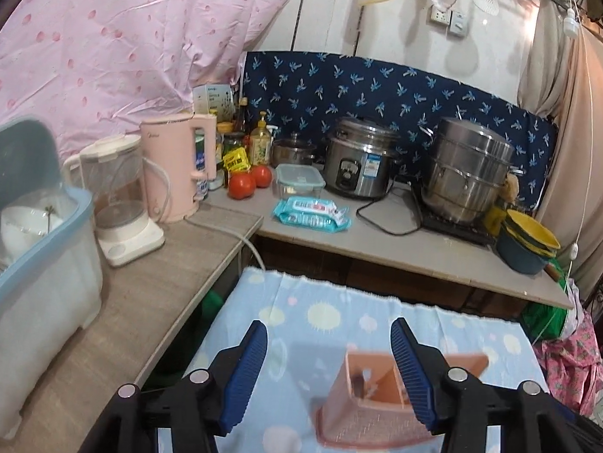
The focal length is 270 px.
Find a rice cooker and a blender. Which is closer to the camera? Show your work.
Rice cooker: pixel (361, 159), depth ≈ 80.3 cm
Blender: pixel (109, 165), depth ≈ 33.3 cm
Depths: 33.3 < 80.3
Closer: blender
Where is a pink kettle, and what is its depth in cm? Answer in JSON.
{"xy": [167, 138], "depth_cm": 44.4}
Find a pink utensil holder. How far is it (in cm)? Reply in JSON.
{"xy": [380, 419], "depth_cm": 21.6}
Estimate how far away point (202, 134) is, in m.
0.52
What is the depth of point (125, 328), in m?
0.30
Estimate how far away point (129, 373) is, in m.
0.25
